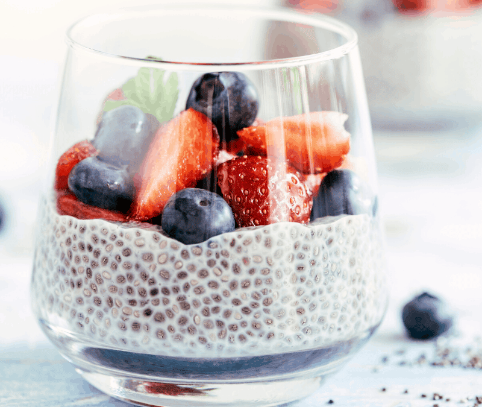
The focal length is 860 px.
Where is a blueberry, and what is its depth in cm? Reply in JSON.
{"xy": [225, 101], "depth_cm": 17.3}
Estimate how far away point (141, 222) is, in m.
0.173
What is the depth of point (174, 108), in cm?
18.0
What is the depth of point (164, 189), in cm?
17.1
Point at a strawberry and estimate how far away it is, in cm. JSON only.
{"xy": [175, 161], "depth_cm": 17.1}
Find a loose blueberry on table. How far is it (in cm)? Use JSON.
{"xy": [426, 317], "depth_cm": 24.3}
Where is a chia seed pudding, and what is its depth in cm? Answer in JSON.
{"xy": [210, 286], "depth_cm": 17.0}
